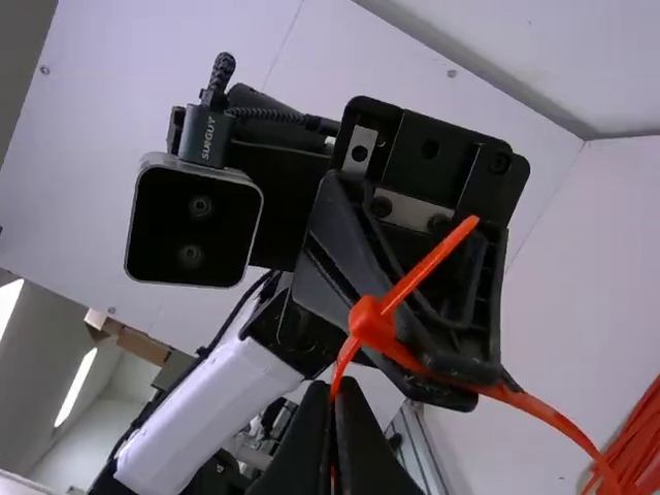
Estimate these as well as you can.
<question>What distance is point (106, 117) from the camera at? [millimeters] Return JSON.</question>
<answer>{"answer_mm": 746}</answer>
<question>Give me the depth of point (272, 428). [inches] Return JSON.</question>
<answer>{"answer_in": 72.0}</answer>
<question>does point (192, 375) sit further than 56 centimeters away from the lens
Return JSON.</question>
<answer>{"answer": false}</answer>
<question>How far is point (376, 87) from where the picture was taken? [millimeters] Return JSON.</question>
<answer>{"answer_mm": 758}</answer>
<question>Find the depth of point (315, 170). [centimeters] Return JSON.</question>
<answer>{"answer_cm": 16.1}</answer>
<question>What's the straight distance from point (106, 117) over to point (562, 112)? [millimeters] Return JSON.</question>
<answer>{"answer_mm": 868}</answer>
